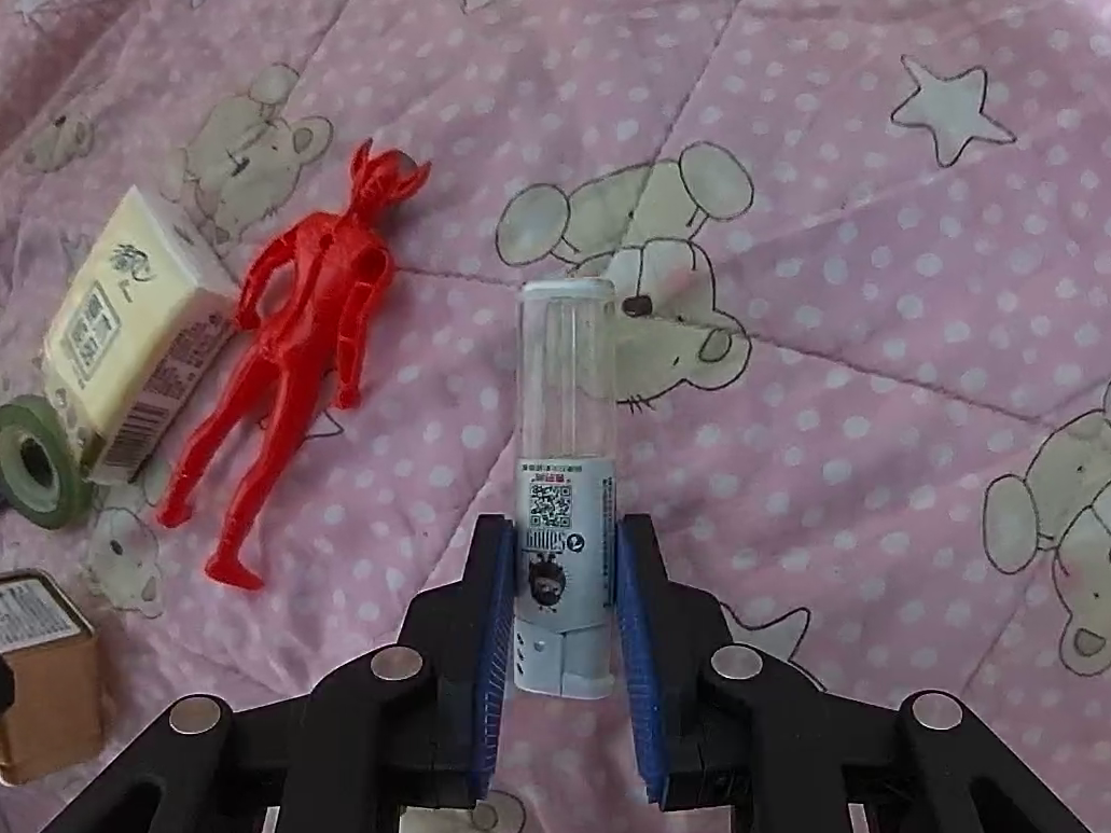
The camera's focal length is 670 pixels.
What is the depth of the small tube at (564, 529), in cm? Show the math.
Actual span ~ 8.2 cm
Edges: (563, 696), (567, 279)
Span in the image = sqrt((567 - 563)**2 + (696 - 279)**2) = 417 px
Distance from the camera = focal length * actual span / span in the image = 670 * 8.2 / 417 = 13.2 cm
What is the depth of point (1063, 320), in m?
0.111
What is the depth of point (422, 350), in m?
0.154
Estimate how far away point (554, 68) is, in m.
0.156
